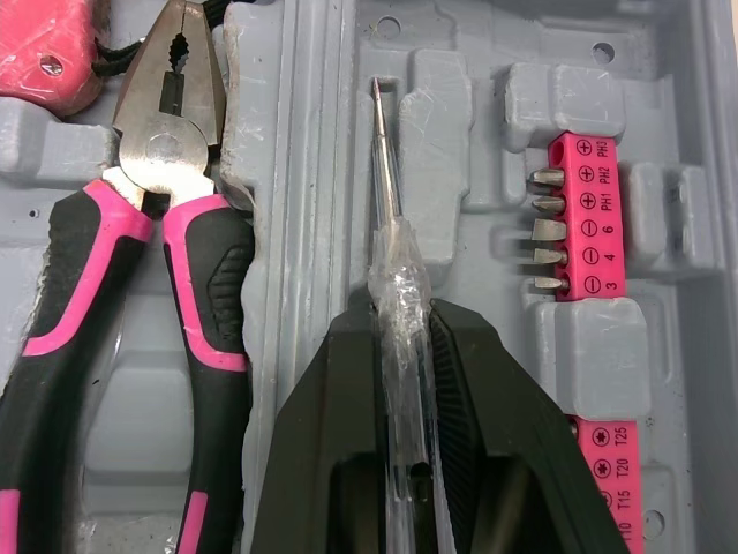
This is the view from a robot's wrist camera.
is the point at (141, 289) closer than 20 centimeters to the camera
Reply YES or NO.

YES.

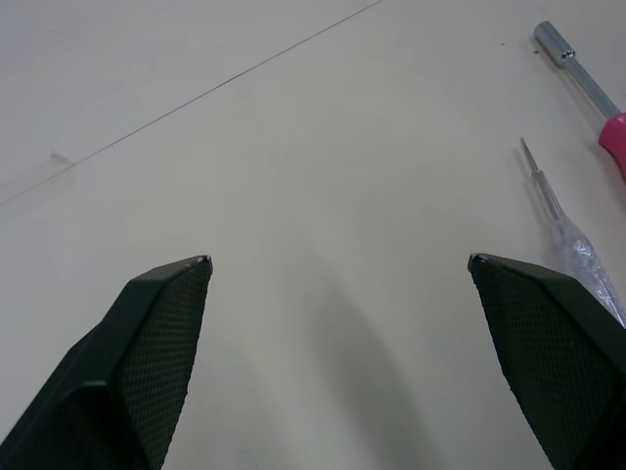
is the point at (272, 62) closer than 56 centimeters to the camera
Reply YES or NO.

YES.

